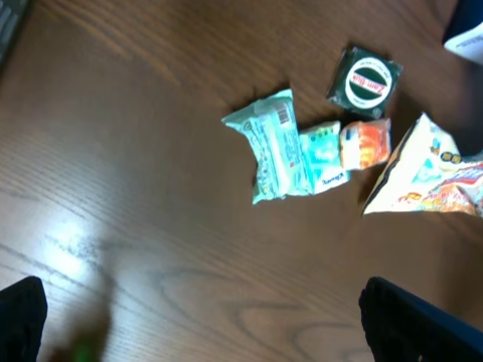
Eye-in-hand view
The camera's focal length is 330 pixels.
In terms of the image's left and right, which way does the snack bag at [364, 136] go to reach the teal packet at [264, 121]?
Left.

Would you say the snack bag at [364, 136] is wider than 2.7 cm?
Yes.

